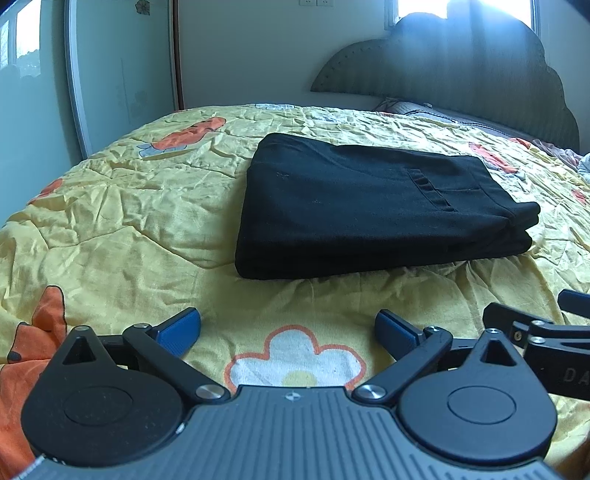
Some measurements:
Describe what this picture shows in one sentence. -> A robot gripper faces a bed with a yellow patterned cover, on which a folded black garment is lying, with a scalloped headboard and a window behind.
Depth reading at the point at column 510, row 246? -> 8 inches
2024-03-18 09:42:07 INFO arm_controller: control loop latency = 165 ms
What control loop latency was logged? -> 165 ms
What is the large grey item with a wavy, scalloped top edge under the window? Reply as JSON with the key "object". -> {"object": "headboard"}
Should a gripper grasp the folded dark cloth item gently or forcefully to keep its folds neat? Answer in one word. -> Gently
